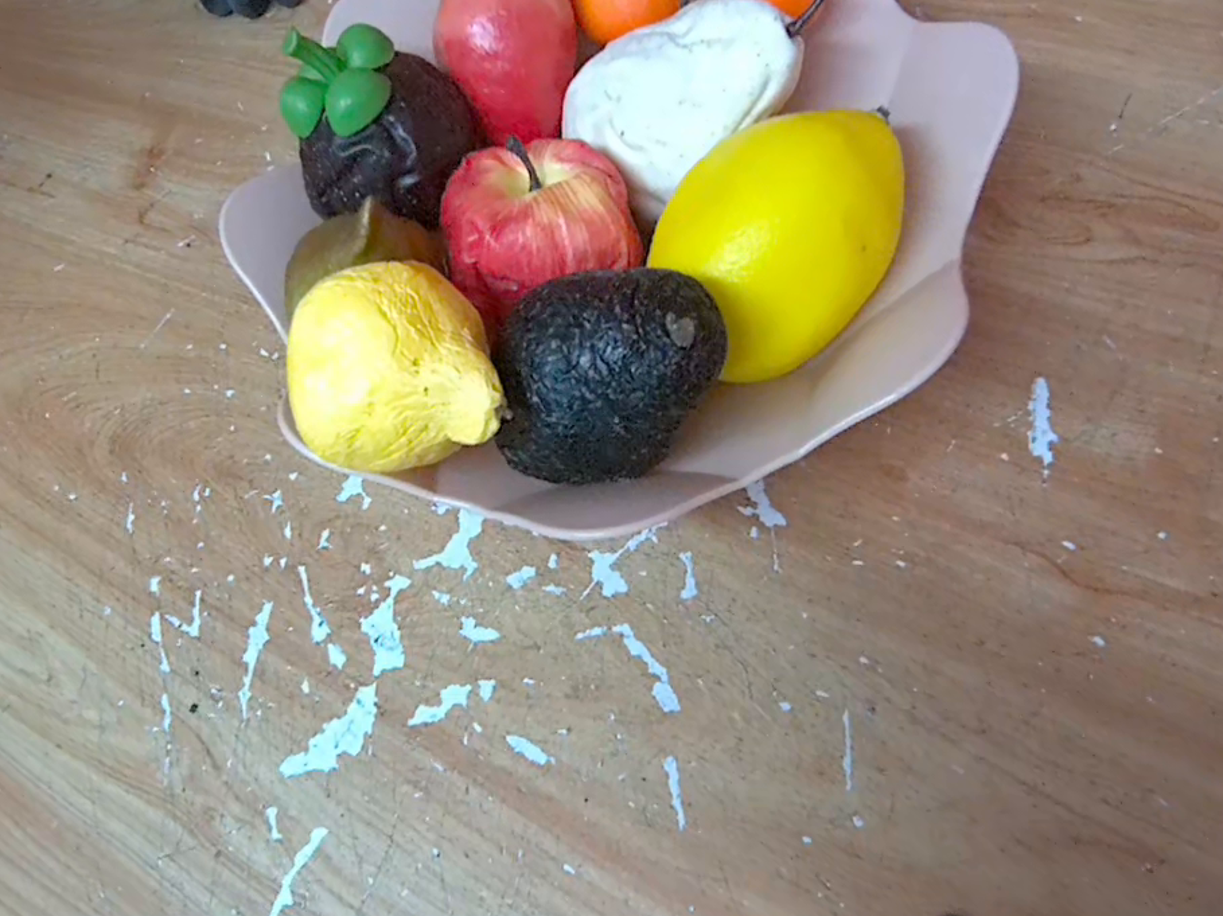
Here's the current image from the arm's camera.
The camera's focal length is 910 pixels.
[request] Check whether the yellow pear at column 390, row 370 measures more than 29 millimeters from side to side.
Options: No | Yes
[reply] Yes
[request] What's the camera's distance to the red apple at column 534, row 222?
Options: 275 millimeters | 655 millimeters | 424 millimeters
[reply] 275 millimeters
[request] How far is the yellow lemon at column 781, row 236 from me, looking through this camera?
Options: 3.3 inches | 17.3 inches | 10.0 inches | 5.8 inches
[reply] 10.0 inches
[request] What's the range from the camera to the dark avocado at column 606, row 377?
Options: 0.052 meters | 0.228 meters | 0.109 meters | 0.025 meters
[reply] 0.228 meters
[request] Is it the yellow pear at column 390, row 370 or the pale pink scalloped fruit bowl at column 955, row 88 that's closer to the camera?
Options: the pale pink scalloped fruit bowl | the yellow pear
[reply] the yellow pear
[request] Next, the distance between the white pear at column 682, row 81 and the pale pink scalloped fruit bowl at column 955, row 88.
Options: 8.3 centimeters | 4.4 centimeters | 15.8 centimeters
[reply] 8.3 centimeters
